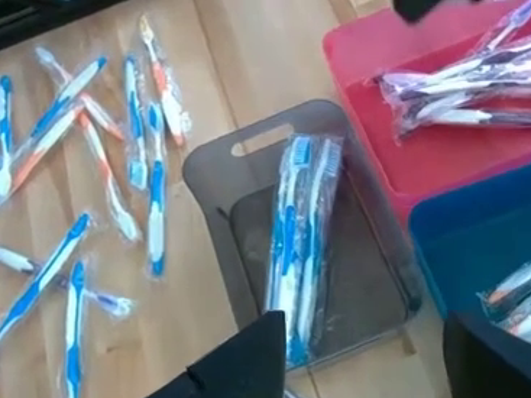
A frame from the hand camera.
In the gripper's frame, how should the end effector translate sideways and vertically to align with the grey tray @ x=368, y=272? right by 20 millimeters, down by 102 millimeters
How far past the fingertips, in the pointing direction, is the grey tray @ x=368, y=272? 276 millimeters
